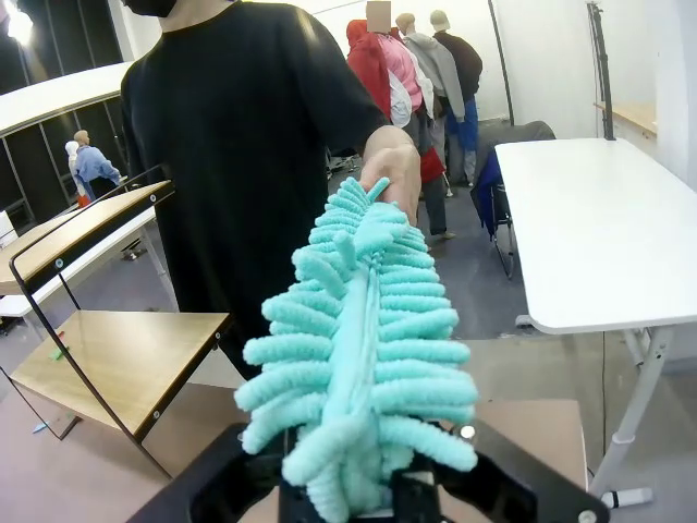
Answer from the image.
Is the surface at (430, 126) nearer to the camera than the surface at (659, 286), or the other way round?
=> the surface at (659, 286)
what is distance of the surface at (435, 71) to the camera
No need to be exact.
=> 2814mm
What's the camera depth reading for the surface at (203, 434)? No need to be exact.
=> 518mm
Between the surface at (146, 381) and the surface at (391, 389), which is further from where the shot was taken?
=> the surface at (146, 381)
Where along the depth axis is the surface at (76, 402), counting from the camera? No need to be exact.
=> 376mm
